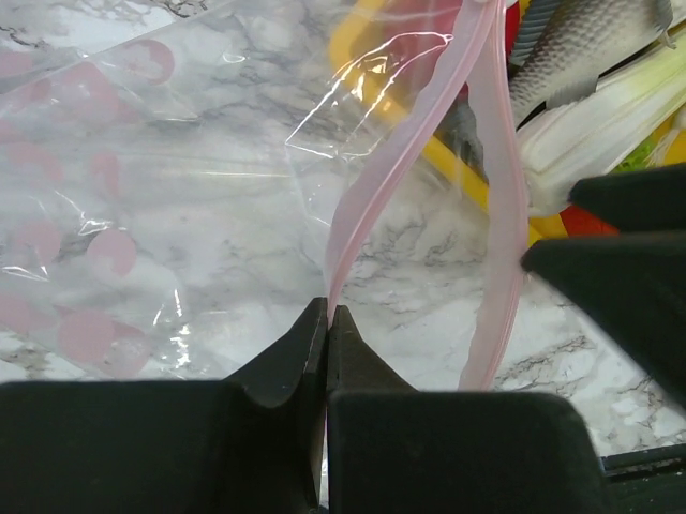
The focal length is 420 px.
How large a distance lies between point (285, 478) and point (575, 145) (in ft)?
0.755

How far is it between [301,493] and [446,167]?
0.214 metres

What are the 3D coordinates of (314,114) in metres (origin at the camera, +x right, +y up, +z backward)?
(-0.022, 0.104, -0.294)

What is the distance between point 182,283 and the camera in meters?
0.298

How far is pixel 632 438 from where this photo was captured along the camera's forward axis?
0.381 m

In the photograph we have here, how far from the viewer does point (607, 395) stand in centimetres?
36.9

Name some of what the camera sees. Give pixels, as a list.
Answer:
- pink zipper [354, 193]

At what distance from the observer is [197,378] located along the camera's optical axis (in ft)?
1.016

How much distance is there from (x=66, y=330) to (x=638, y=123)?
38.7 cm

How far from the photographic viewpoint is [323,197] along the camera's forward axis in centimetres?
30.4

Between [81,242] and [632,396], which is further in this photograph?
[632,396]

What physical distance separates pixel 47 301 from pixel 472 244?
1.014 feet

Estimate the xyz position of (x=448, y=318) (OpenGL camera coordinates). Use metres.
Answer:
(0.082, -0.045, -0.334)

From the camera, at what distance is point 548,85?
0.234 meters

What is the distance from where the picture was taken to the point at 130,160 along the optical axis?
0.919ft

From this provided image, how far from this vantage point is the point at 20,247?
0.278 metres

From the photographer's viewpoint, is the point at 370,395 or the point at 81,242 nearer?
the point at 370,395

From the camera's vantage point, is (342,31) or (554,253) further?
(342,31)
